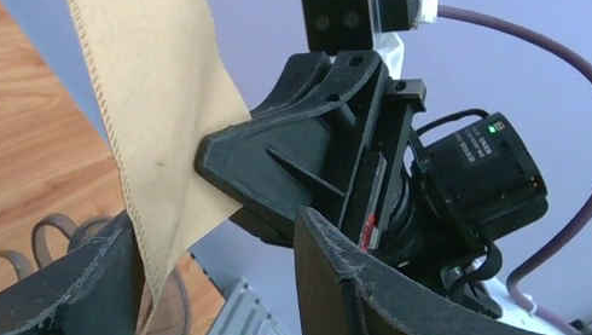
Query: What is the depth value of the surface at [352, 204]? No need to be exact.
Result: Close to 25cm.
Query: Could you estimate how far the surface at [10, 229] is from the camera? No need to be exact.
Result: Depth: 48cm.
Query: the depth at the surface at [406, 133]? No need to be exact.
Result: 27cm or so.
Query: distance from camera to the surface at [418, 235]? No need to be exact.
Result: The surface at [418, 235] sits about 33cm away.
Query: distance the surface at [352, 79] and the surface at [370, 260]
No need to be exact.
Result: Just about 16cm.
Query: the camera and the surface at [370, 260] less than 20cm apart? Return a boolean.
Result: True
